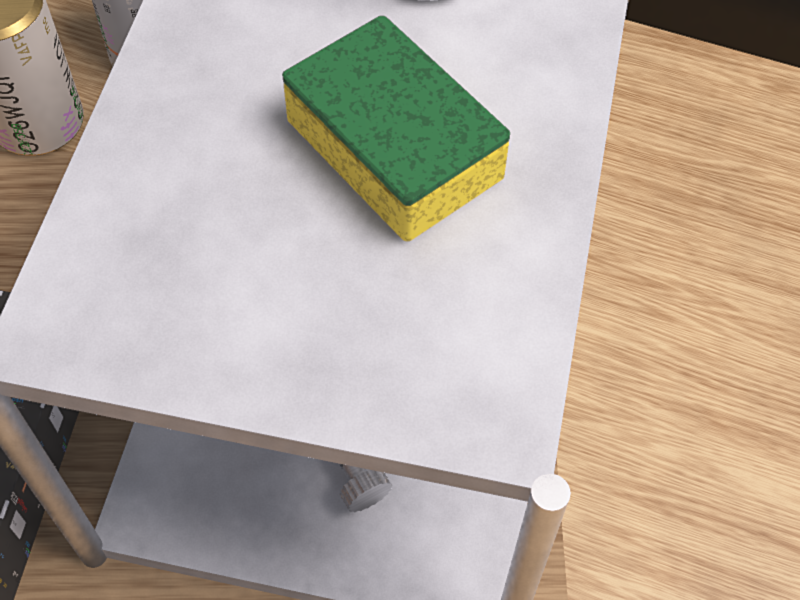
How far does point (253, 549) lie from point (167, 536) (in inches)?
1.99

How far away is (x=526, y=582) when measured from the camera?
0.531 metres

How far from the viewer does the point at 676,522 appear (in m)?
0.690

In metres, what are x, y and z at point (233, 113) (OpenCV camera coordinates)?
(-0.079, -0.089, 0.553)

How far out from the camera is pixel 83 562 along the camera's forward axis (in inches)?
26.33

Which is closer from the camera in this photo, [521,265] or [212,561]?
[521,265]

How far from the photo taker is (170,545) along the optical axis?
2.181ft

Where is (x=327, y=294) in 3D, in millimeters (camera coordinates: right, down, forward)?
(-31, -2, 502)

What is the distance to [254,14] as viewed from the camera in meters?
0.586

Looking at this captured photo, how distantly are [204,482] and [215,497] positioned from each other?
12mm

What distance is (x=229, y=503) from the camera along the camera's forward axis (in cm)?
67.8

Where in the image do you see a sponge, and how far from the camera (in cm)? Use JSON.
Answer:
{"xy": [396, 126], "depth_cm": 50.6}

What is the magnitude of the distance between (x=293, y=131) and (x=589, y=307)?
0.292 meters

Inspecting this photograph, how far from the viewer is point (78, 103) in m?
0.825

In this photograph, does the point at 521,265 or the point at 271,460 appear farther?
the point at 271,460

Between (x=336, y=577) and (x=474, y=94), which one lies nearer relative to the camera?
(x=474, y=94)

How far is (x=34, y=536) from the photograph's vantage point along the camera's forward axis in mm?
679

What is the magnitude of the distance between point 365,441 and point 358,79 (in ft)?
0.540
